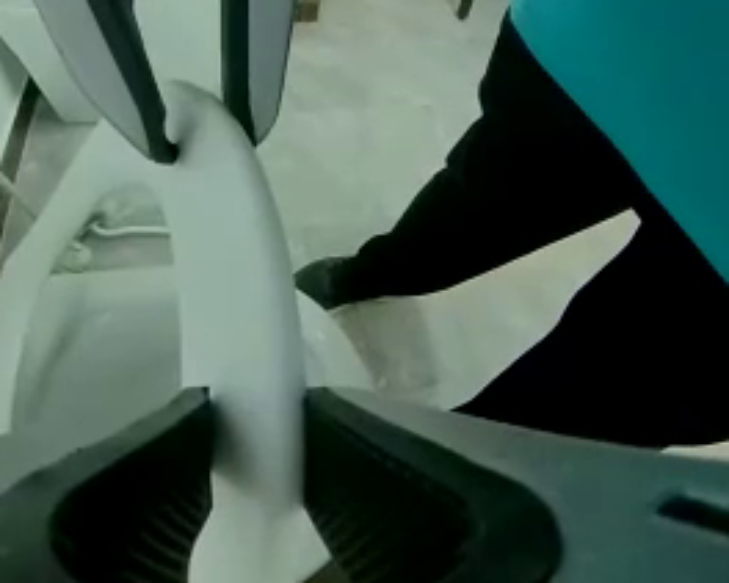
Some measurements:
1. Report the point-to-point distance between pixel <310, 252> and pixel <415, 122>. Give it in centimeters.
52.7 centimeters
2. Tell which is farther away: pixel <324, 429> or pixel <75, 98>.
pixel <75, 98>
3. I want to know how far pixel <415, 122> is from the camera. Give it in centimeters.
114.3 centimeters
